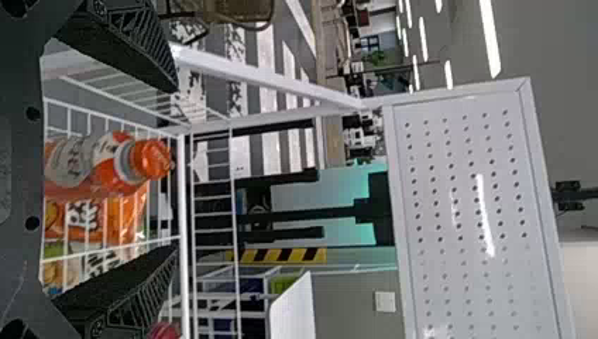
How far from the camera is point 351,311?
203.0 cm

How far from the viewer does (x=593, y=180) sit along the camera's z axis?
2311 millimetres

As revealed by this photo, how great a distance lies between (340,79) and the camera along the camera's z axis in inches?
315.43

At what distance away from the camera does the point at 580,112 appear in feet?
7.918

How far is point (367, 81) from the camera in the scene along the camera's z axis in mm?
9341

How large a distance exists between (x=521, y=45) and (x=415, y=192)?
12.463 feet

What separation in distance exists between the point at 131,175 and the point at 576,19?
3.455m

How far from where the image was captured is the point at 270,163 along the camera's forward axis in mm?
3630

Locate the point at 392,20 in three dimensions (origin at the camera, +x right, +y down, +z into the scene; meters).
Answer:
(3.081, -4.864, 9.997)

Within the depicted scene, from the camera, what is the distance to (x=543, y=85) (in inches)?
112.63

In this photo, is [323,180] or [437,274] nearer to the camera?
[437,274]

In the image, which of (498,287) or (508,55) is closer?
(498,287)

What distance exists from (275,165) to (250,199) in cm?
144.7

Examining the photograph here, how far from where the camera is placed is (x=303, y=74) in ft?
19.129

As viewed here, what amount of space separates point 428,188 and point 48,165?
427 millimetres

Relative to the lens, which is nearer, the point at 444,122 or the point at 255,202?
the point at 444,122

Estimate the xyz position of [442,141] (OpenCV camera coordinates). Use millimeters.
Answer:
(196, -36, 417)
